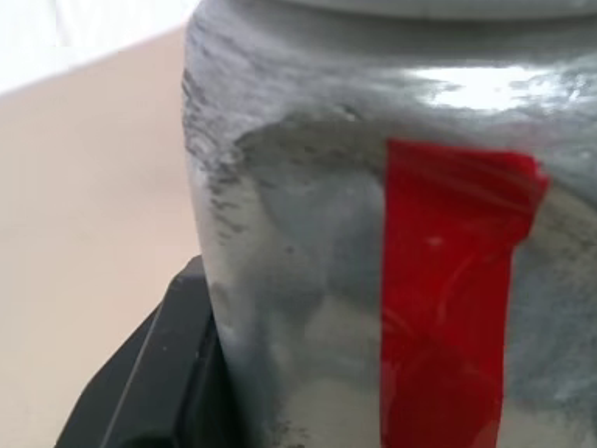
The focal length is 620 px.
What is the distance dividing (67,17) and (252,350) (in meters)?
0.646

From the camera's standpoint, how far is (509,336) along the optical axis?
5.6cm

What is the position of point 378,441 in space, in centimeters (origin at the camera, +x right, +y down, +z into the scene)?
(0.8, 2.2, 6.1)

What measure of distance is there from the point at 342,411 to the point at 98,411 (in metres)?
0.024

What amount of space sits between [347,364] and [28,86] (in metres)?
0.641

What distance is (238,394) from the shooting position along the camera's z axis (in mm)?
70

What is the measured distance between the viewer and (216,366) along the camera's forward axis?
69 millimetres

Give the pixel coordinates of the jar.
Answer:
(456, 363)

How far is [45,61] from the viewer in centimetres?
62.3

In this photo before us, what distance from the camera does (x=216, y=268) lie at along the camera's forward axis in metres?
0.063

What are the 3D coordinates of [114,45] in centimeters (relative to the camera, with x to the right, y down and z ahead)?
(-19.7, -19.3, 67.7)

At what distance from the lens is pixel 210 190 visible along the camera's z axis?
0.060 meters

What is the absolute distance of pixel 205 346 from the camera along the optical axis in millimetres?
68

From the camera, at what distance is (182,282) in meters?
0.077
